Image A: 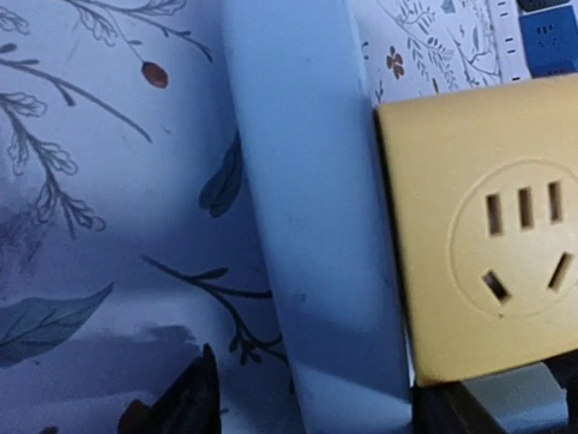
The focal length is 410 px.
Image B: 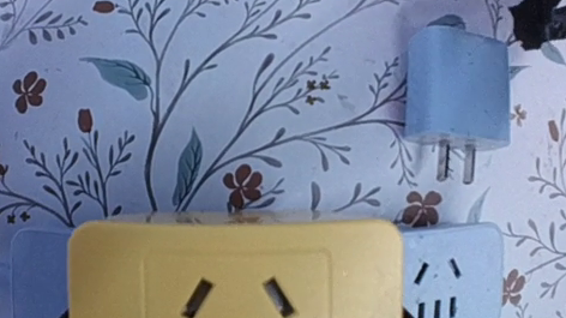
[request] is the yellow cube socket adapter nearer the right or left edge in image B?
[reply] left
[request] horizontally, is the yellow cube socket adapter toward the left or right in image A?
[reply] right
